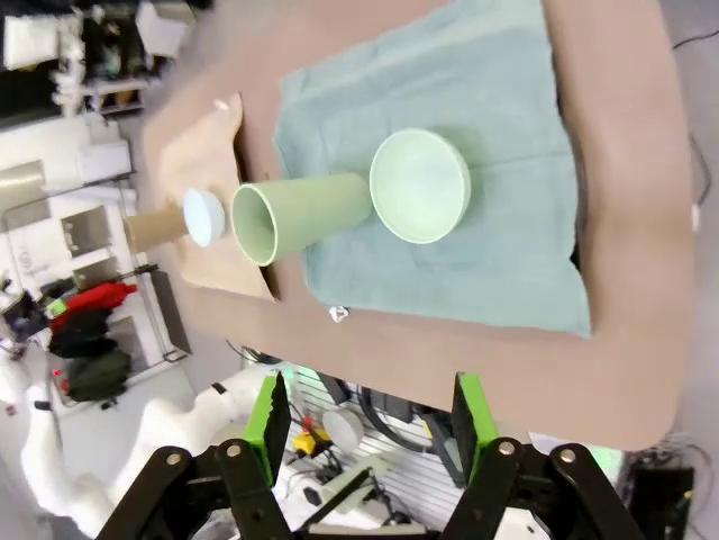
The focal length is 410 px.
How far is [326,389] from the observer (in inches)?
39.39

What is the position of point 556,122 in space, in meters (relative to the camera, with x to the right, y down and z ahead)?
(0.175, -0.139, 0.319)

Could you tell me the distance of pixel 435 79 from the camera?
389 millimetres

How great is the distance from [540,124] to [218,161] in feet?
1.91

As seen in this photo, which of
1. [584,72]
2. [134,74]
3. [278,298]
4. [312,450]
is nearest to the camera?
[584,72]

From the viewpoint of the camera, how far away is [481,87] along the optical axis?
0.36m

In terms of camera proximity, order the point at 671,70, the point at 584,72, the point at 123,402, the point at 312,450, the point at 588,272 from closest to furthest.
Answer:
1. the point at 671,70
2. the point at 584,72
3. the point at 588,272
4. the point at 312,450
5. the point at 123,402

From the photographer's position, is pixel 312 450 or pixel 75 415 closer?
pixel 312 450

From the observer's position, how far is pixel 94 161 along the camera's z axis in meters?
3.33

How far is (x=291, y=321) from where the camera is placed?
29.11 inches

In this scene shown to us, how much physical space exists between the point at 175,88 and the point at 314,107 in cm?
265.1

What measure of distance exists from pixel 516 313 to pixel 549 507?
1.096ft

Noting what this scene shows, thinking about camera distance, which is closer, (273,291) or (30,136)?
(273,291)

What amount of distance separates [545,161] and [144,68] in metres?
3.15

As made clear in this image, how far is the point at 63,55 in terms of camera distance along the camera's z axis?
6.976 ft

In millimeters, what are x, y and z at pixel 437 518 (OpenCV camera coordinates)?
(190, 591, 878)

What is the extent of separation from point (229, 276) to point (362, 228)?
398 mm

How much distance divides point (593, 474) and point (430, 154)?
13.94 inches

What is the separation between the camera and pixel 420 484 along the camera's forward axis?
2.869ft

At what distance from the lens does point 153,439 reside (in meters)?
0.89

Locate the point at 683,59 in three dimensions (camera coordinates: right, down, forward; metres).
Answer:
(0.884, -0.598, 0.743)

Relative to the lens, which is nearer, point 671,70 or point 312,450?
point 671,70

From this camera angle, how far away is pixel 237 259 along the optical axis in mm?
781
